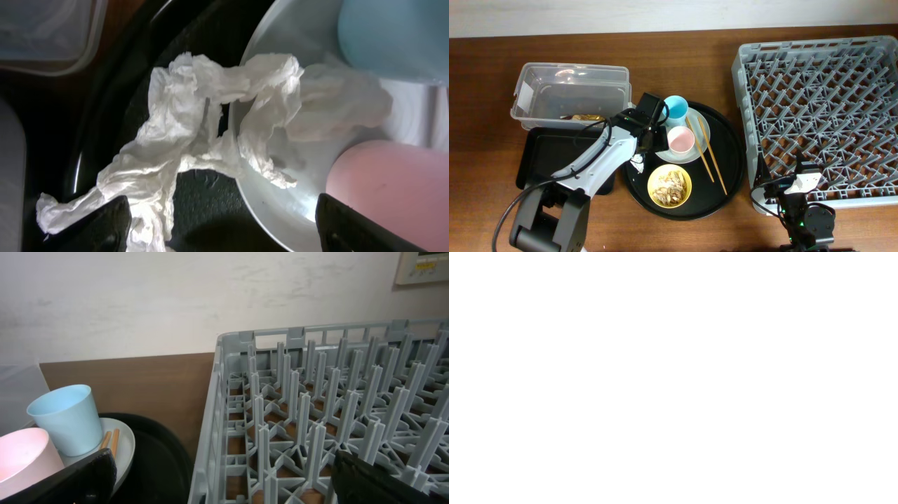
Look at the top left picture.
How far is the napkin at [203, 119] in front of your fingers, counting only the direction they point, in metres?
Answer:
roughly 0.033 m
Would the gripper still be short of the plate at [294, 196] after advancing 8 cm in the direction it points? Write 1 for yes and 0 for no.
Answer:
0
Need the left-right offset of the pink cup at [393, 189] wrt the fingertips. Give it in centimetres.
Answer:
7.3 cm to the right
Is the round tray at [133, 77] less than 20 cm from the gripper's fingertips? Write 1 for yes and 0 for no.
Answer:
1
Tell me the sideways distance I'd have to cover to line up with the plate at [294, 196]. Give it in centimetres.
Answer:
4.6 cm to the right
